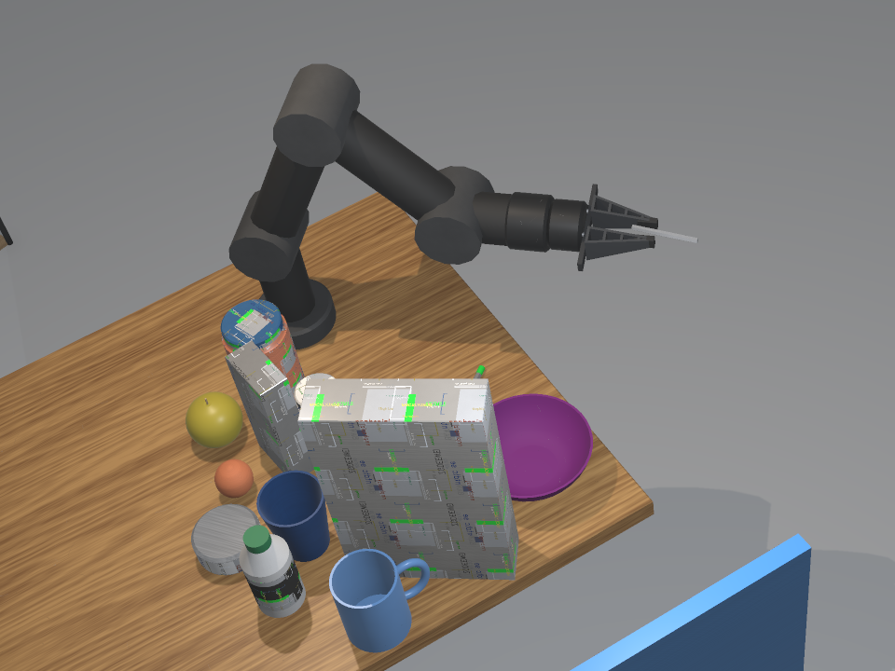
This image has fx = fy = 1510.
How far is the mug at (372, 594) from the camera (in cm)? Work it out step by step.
True size ≈ 11.1 cm
Edges: (356, 646), (386, 555)
Size in pixels = √((386 - 356)² + (646 - 555)²) = 96 px
Distance from the camera = focal length · true size / size in pixels = 1510 · 11.1 / 96 = 174.6 cm
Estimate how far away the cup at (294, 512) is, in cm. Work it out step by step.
True size ≈ 11.1 cm
Edges: (280, 473), (311, 560)
Size in pixels = √((311 - 280)² + (560 - 473)²) = 92 px
Distance from the camera = focal length · true size / size in pixels = 1510 · 11.1 / 92 = 182.2 cm
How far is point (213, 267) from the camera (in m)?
3.46
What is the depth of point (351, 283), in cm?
210.9
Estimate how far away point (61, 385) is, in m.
2.06
